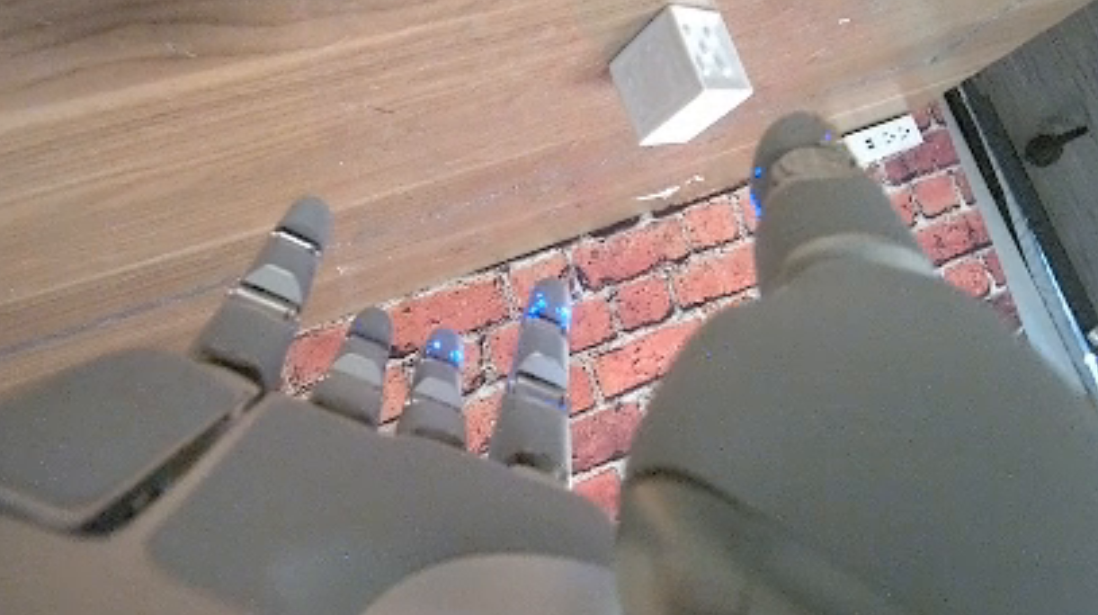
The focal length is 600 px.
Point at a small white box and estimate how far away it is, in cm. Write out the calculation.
Pixel: (681, 76)
Endpoints: (623, 96), (735, 50)
Span in the image = sqrt((735 - 623)**2 + (96 - 50)**2) = 121 px
Real span ~ 6.8 cm
Depth = focal length * real span / span in the image = 600 * 6.8 / 121 = 33.7 cm
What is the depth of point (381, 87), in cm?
30.5
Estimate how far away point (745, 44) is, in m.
0.429
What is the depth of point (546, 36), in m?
0.320
